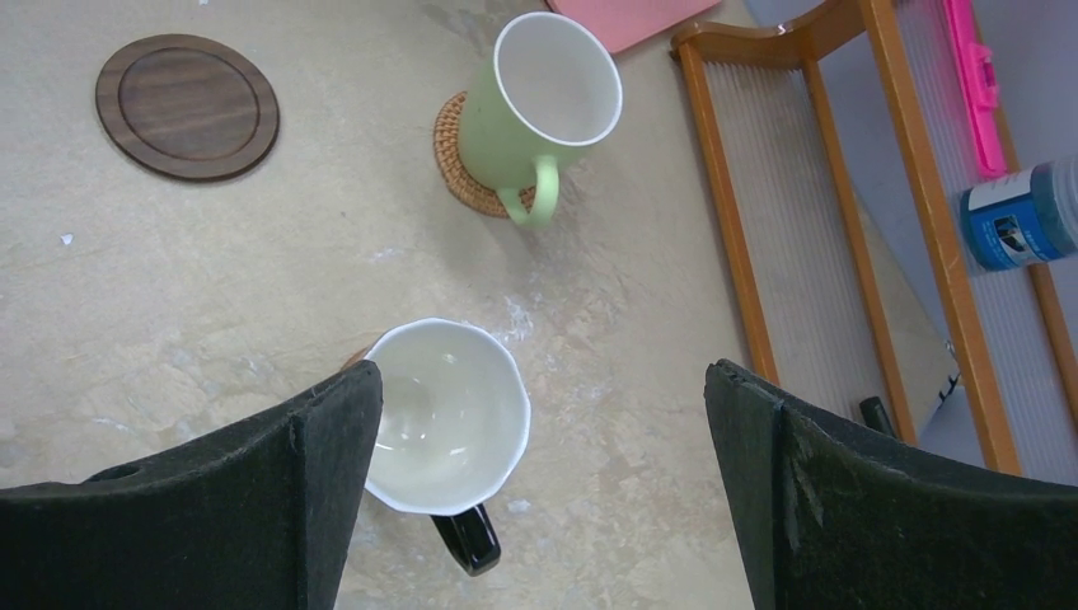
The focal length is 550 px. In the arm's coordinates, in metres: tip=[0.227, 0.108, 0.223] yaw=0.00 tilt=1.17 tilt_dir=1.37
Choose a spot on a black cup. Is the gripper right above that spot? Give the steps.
Black cup: at (445, 413)
Spot straight below the gripper: (403, 410)
Offset right in the picture ≈ 0.020 m
Offset up in the picture ≈ -0.002 m
Picture right, in the arm's axes = (cos(yaw), sin(yaw)) = (cos(0.00), sin(0.00)) = (1.000, 0.000)
Picture up, in the arm's axes = (-sin(yaw), cos(yaw)) = (0.000, 1.000)
Move = offset right · picture right + offset up · picture up = 0.020 · (1.000, 0.000) + (-0.002) · (0.000, 1.000) = (0.020, -0.002) m
Goal = tip + move = (0.227, 0.108) + (0.020, -0.002) = (0.247, 0.106) m
Distance to move = √(0.020² + (-0.002)²) = 0.02010 m
Lined up (within 0.02 m)? 0.02010 ≥ 0.02, so no
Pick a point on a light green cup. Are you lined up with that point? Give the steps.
Light green cup: at (547, 102)
Spot straight below the gripper: (403, 410)
Offset right in the picture ≈ 0.071 m
Offset up in the picture ≈ 0.196 m
Picture right, in the arm's axes = (cos(yaw), sin(yaw)) = (cos(0.00), sin(0.00)) = (1.000, 0.000)
Picture up, in the arm's axes = (-sin(yaw), cos(yaw)) = (0.000, 1.000)
Move = offset right · picture right + offset up · picture up = 0.071 · (1.000, 0.000) + 0.196 · (0.000, 1.000) = (0.071, 0.196) m
Goal = tip + move = (0.227, 0.108) + (0.071, 0.196) = (0.298, 0.304) m
Distance to move = √(0.071² + 0.196²) = 0.208 m
Lined up (within 0.02 m)? 0.208 ≥ 0.02, so no
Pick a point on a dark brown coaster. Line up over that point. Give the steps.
Dark brown coaster: at (187, 106)
Spot straight below the gripper: (403, 410)
Offset right in the picture ≈ -0.134 m
Offset up in the picture ≈ 0.170 m
Picture right, in the arm's axes = (cos(yaw), sin(yaw)) = (cos(0.00), sin(0.00)) = (1.000, 0.000)
Picture up, in the arm's axes = (-sin(yaw), cos(yaw)) = (0.000, 1.000)
Move = offset right · picture right + offset up · picture up = -0.134 · (1.000, 0.000) + 0.170 · (0.000, 1.000) = (-0.134, 0.170) m
Goal = tip + move = (0.227, 0.108) + (-0.134, 0.170) = (0.093, 0.278) m
Distance to move = √((-0.134)² + 0.170²) = 0.216 m
Lined up already (within 0.02 m)? 0.216 ≥ 0.02, so no
